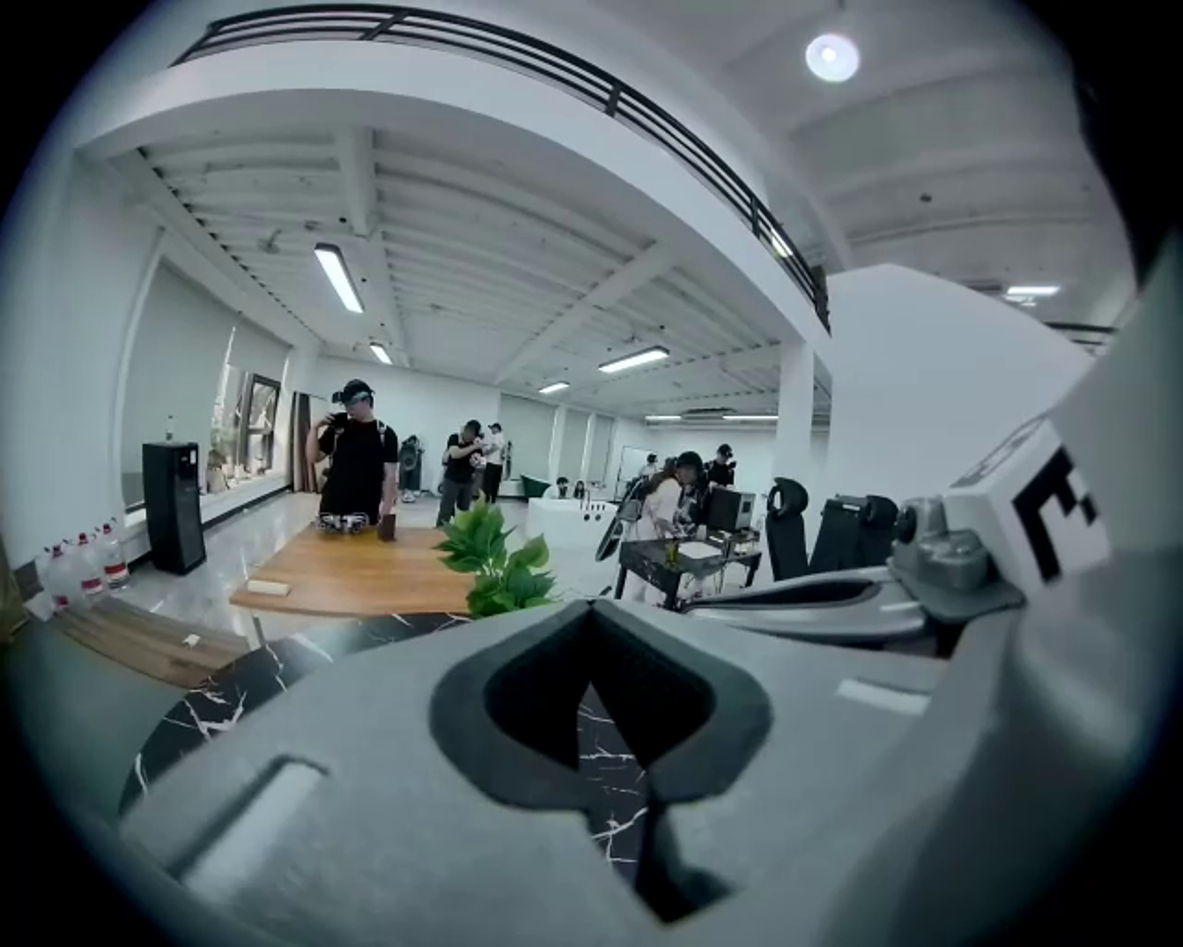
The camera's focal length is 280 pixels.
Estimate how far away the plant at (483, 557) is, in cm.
50.4
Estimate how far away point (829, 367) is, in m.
2.371
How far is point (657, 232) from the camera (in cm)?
124.4
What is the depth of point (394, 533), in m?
1.415
